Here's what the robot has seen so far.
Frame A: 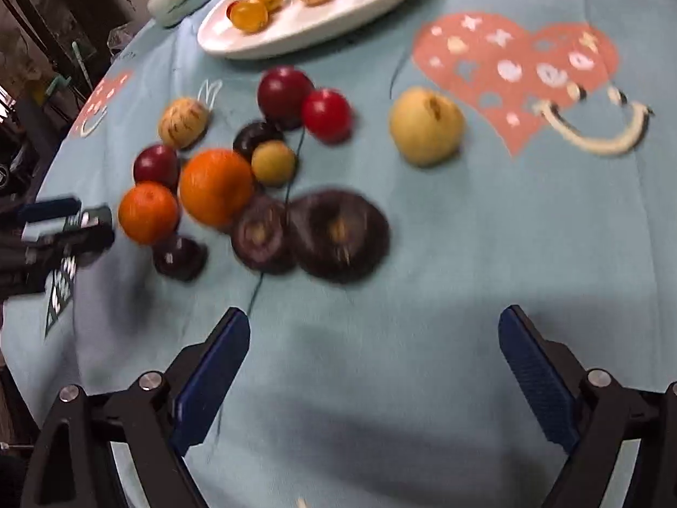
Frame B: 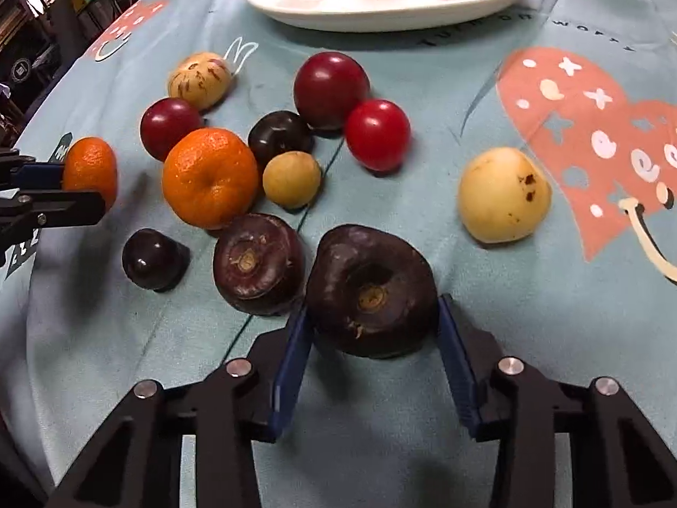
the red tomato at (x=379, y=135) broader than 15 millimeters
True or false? True.
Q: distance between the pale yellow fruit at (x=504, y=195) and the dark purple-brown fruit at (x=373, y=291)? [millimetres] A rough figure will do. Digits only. 56
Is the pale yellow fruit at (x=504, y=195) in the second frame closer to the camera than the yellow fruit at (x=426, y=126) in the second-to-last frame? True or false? True.
